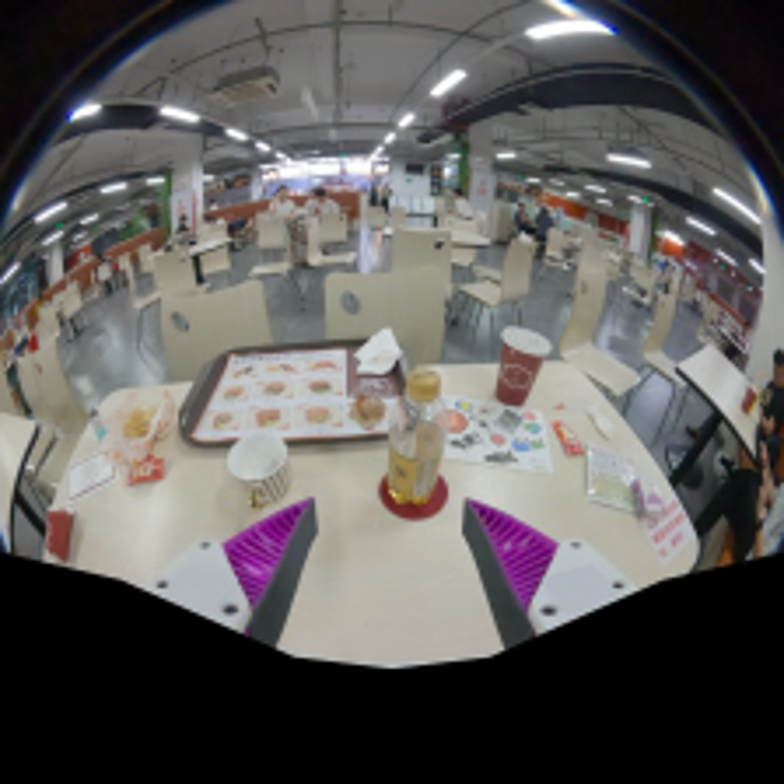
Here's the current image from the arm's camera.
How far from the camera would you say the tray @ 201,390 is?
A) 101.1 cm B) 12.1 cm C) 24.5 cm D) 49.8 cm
D)
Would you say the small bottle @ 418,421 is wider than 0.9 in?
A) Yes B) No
A)
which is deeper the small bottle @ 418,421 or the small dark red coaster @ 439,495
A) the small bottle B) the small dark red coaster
B)
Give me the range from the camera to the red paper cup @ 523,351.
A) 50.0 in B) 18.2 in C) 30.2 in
B)
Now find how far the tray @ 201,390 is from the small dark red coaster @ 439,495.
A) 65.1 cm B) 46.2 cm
B)
